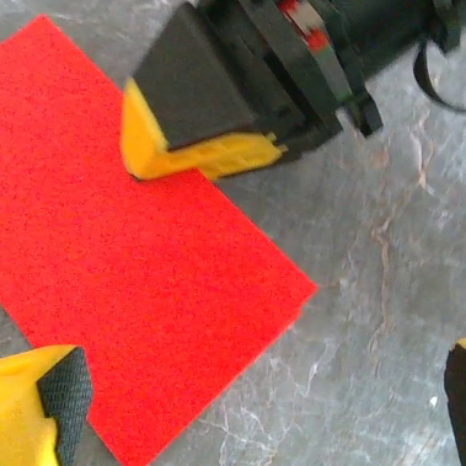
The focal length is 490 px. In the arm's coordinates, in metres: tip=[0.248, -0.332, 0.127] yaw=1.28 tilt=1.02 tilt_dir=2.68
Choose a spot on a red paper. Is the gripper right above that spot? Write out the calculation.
Red paper: at (153, 276)
Going straight down, the gripper lands at: (194, 419)
Gap right in the picture ≈ -0.020 m
Gap up in the picture ≈ 0.050 m
Picture right, in the arm's axes = (cos(yaw), sin(yaw)) = (cos(1.28), sin(1.28)) = (0.287, 0.958)
Picture up, in the arm's axes = (-sin(yaw), cos(yaw)) = (-0.958, 0.287)
Move = gap right × picture right + gap up × picture up = -0.020 × (0.287, 0.958) + 0.050 × (-0.958, 0.287) = (-0.054, -0.005) m
Target = tip + move = (0.248, -0.332) + (-0.054, -0.005) = (0.194, -0.337) m
Length of the move = √((-0.054)² + (-0.005)²) = 0.054 m
Lined up (within 0.02 m)? 0.054 ≥ 0.02, so no
